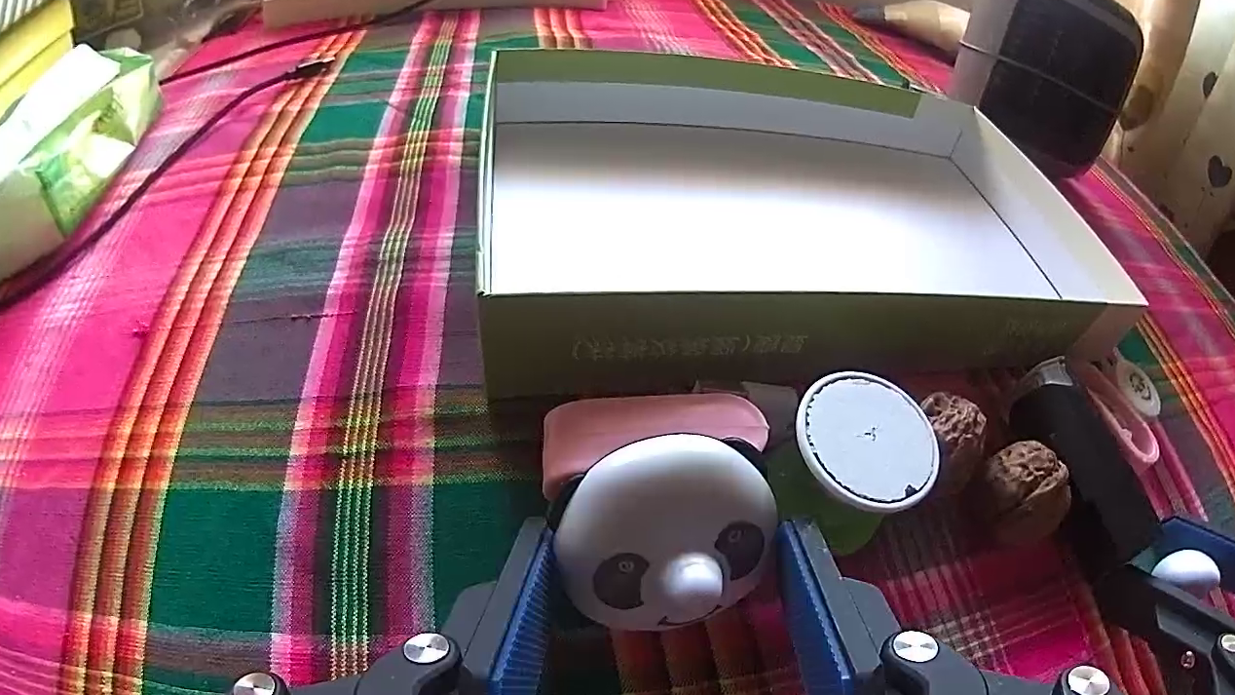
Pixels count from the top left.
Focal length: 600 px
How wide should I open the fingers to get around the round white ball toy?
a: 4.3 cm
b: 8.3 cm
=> a
